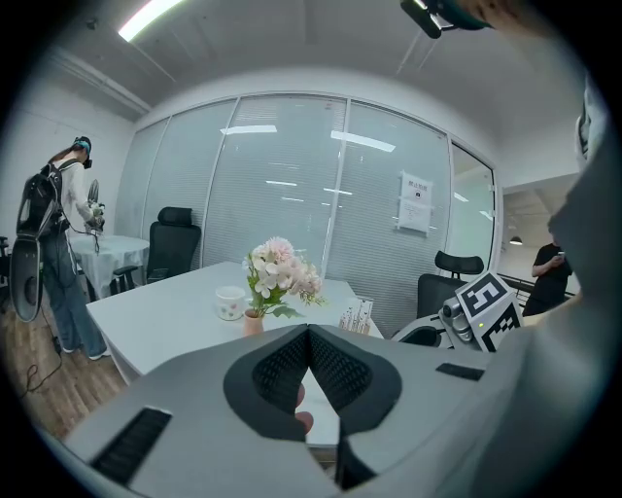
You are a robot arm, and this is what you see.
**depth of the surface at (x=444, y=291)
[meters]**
0.754

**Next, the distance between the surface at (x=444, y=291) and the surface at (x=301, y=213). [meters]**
1.169

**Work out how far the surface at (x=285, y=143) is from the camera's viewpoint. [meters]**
1.075

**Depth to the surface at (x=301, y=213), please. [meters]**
1.131

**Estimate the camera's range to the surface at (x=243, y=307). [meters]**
0.459

